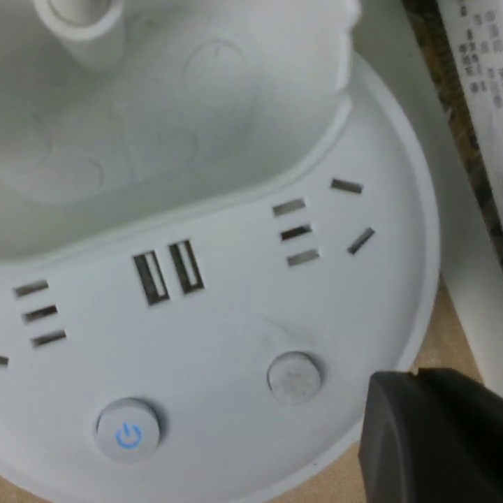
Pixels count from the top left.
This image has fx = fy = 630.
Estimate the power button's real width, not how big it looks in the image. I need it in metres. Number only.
0.016
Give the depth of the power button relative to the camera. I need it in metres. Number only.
0.155
